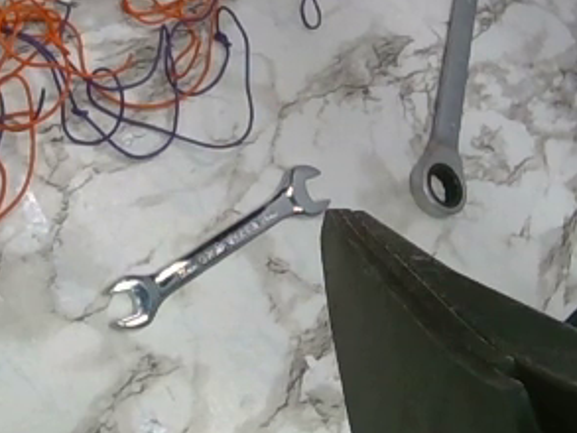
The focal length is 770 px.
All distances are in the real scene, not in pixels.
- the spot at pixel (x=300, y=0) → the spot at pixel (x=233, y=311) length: 8.0 in
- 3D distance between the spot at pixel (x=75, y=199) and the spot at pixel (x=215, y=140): 3.5 in
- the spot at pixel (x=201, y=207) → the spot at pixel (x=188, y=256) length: 1.1 in
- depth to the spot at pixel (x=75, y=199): 14.1 in
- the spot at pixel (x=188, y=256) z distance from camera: 15.1 in
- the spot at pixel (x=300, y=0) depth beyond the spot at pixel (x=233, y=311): 3.3 in
